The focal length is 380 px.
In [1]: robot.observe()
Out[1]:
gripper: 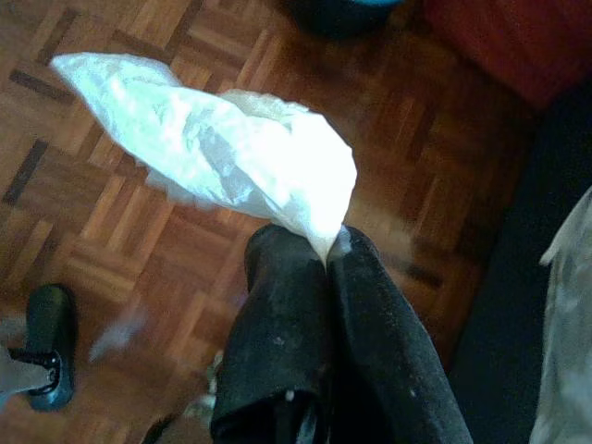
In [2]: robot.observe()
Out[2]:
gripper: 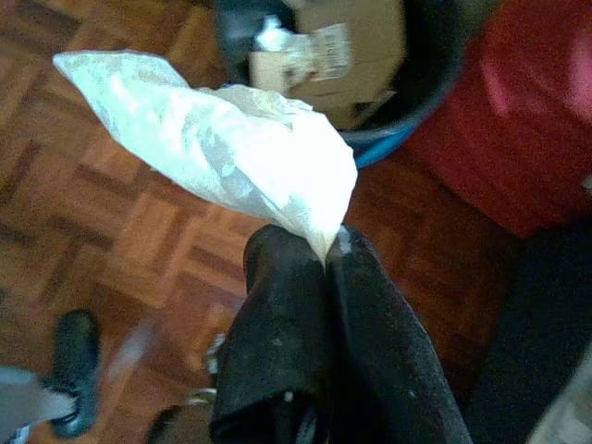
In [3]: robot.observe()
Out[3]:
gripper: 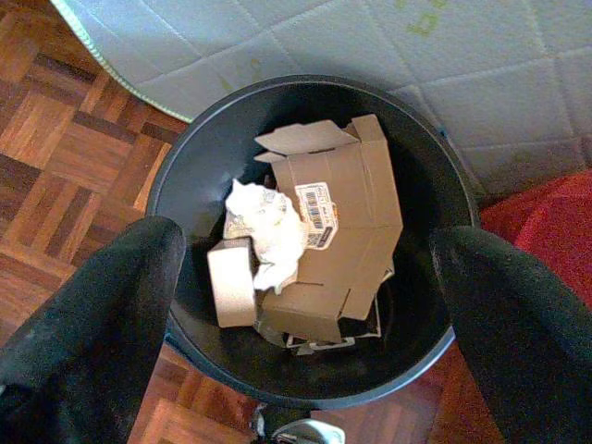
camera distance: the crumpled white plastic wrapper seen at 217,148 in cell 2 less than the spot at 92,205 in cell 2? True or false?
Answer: True
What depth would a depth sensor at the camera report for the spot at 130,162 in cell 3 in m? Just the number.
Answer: 0.653
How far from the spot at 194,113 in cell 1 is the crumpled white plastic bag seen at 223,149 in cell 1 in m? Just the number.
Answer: 0.011
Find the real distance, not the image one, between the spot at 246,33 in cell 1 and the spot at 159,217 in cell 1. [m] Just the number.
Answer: 0.382
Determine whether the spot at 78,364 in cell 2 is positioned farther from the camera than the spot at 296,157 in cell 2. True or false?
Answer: True
